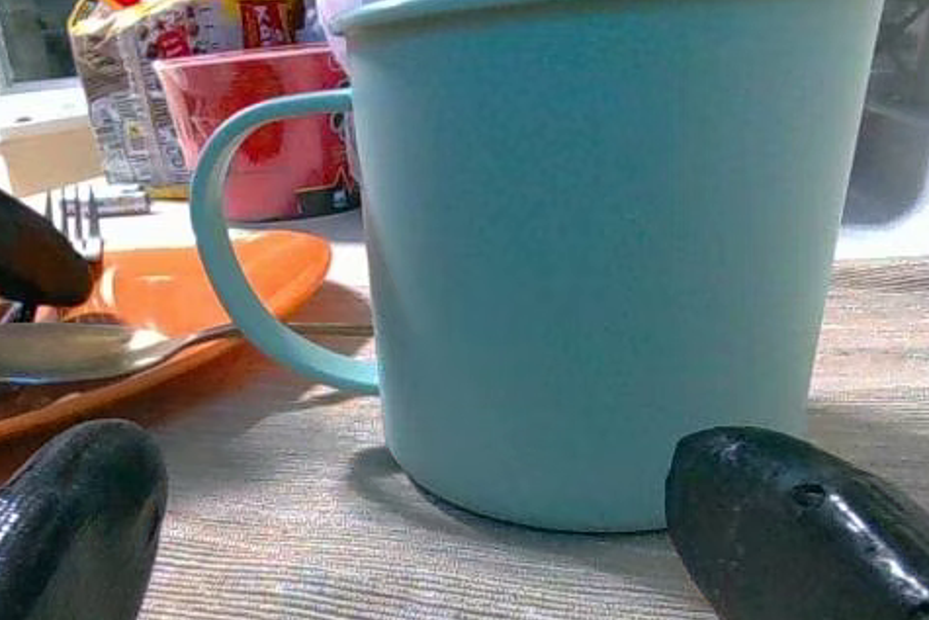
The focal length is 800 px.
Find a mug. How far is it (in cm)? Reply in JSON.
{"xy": [609, 220], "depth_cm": 10.2}
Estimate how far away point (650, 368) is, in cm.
10.9
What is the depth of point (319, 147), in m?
0.396
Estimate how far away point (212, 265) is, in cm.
15.5
